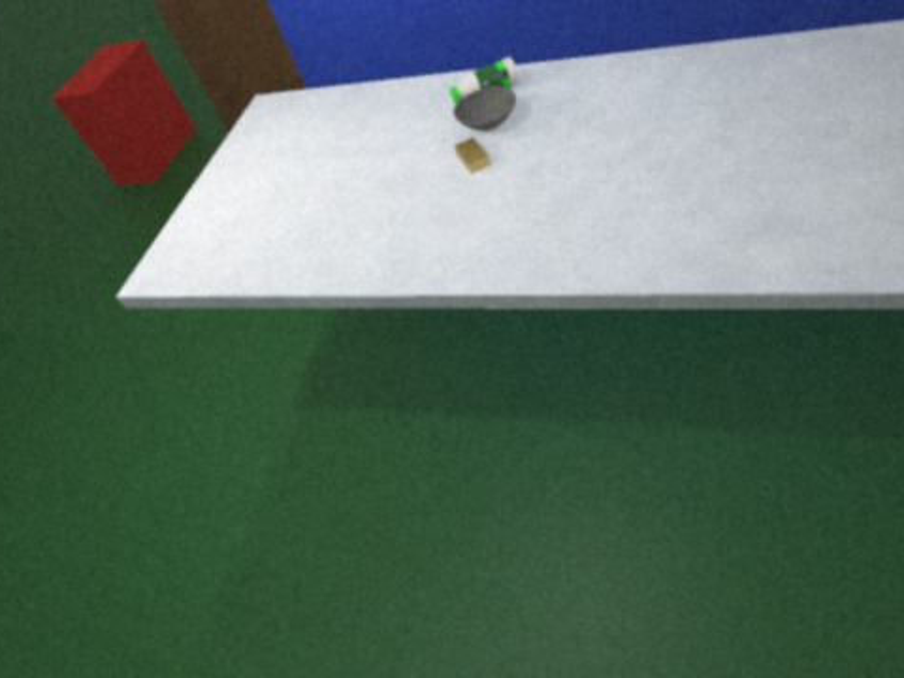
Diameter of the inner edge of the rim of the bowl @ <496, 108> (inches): 4.1
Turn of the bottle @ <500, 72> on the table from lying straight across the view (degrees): 18
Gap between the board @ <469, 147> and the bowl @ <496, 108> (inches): 0.6
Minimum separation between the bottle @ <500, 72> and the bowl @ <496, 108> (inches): 0.4
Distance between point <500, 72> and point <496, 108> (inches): 2.8
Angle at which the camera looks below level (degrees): 47
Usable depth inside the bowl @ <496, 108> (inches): 1.4
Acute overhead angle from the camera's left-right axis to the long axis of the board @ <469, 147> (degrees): 69
